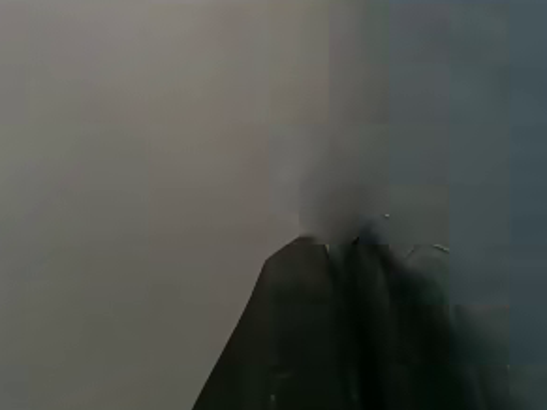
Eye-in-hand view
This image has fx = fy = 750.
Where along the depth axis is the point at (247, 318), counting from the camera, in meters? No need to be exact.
Estimated at 0.08 m.
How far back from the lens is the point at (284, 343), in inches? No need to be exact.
3 in from the camera.
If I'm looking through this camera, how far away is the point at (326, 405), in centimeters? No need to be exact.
The depth is 6 cm.
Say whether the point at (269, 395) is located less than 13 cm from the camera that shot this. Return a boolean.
True
